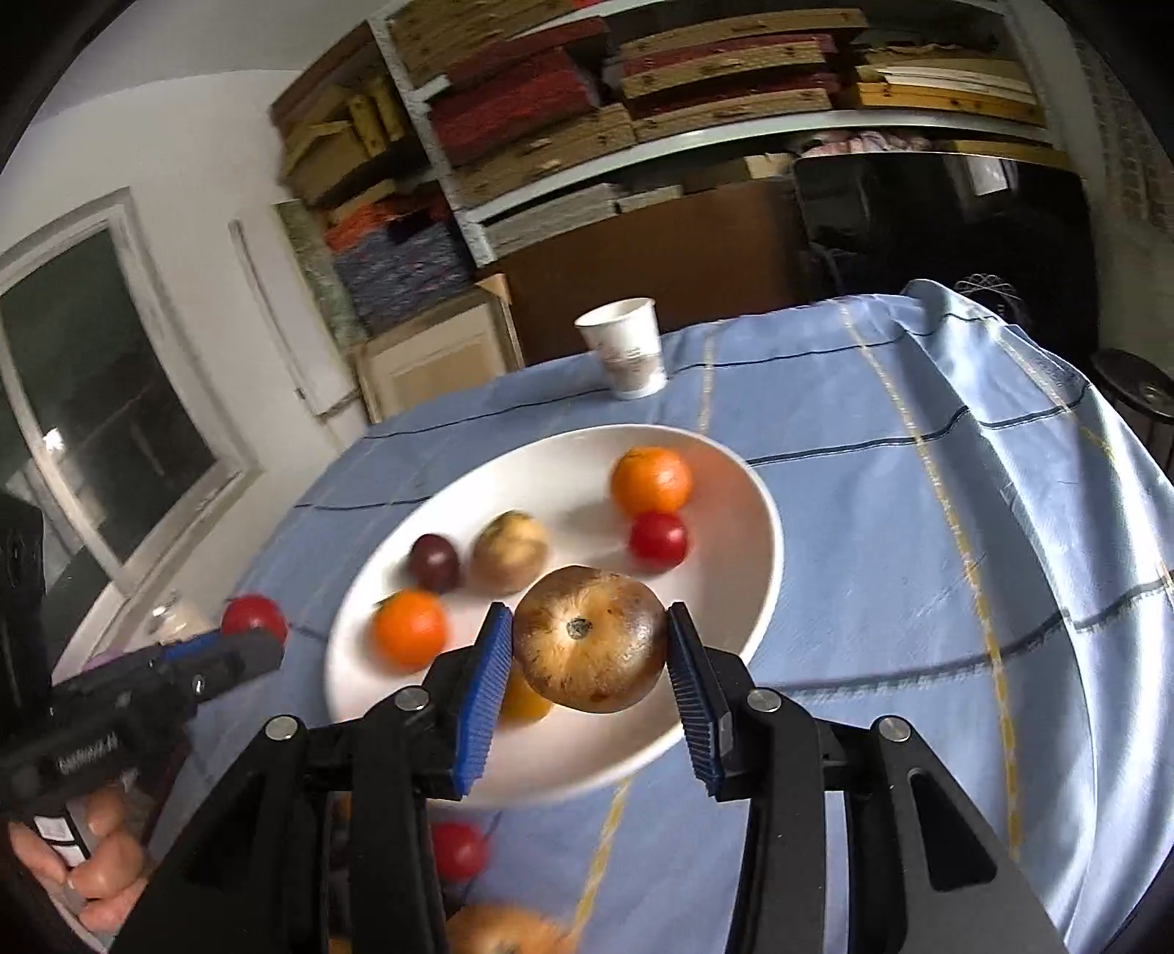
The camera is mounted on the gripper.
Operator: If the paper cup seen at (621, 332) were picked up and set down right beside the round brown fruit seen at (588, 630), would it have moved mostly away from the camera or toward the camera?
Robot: Toward the camera.
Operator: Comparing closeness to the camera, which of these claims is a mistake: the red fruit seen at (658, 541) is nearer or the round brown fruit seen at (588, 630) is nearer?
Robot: The red fruit is nearer.
